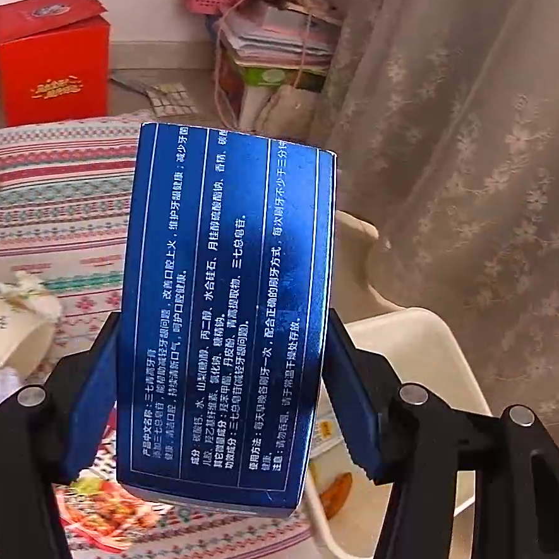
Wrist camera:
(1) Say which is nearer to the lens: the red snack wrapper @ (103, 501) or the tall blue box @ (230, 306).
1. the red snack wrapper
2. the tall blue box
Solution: 2.
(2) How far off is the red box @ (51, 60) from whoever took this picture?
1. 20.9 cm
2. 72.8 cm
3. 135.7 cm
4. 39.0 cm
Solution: 2.
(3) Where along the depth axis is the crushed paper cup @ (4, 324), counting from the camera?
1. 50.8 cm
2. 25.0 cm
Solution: 2.
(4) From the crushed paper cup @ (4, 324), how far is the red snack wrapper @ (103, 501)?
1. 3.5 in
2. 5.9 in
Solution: 2.
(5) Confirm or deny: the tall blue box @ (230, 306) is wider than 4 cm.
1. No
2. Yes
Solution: 2.
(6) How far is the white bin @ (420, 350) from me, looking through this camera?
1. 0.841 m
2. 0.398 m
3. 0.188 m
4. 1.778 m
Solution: 2.
